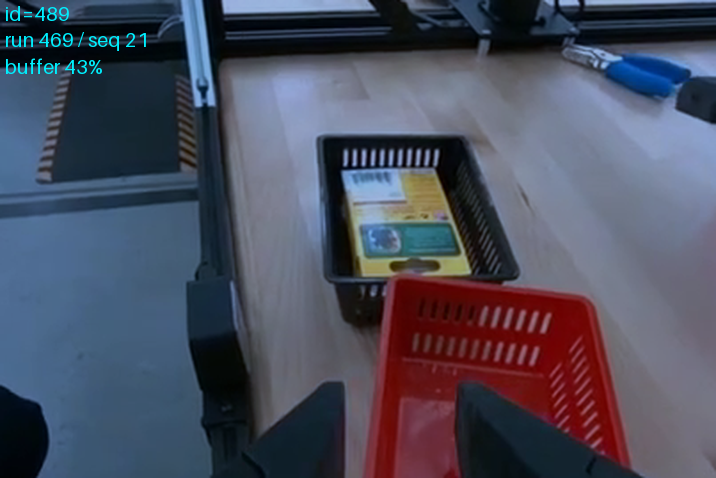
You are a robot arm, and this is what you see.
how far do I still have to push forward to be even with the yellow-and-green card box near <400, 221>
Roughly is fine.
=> 0.29 meters
